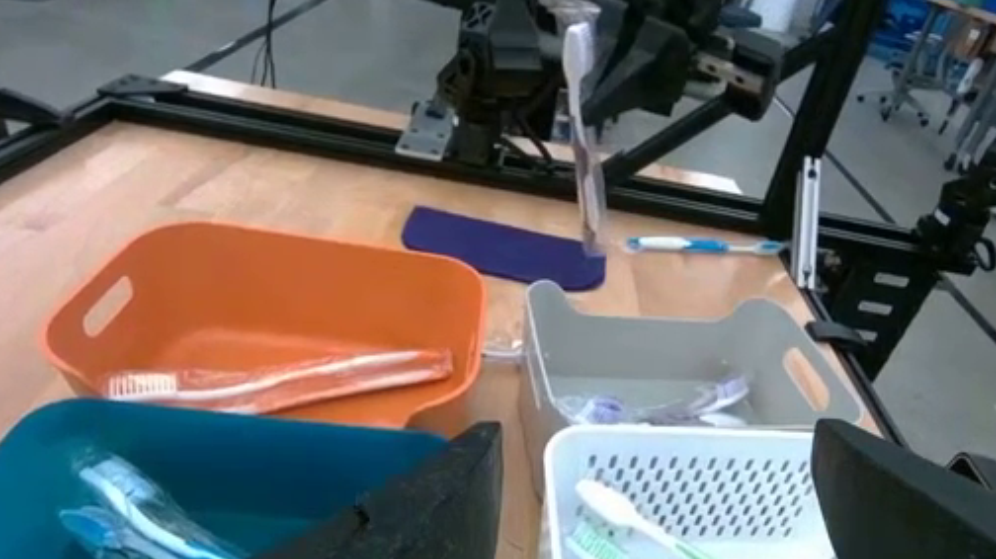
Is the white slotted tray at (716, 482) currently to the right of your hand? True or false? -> True
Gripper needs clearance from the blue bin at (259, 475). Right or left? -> Right
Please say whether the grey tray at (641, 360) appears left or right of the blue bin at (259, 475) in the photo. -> Right
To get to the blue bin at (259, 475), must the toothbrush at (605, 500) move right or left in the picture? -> Left
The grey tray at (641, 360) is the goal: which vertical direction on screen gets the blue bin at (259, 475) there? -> Up
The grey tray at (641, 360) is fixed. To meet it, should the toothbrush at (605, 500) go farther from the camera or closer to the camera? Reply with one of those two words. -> Farther
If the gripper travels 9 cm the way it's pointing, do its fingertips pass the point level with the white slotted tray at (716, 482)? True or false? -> False
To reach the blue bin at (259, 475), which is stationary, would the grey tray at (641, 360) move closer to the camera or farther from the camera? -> Closer
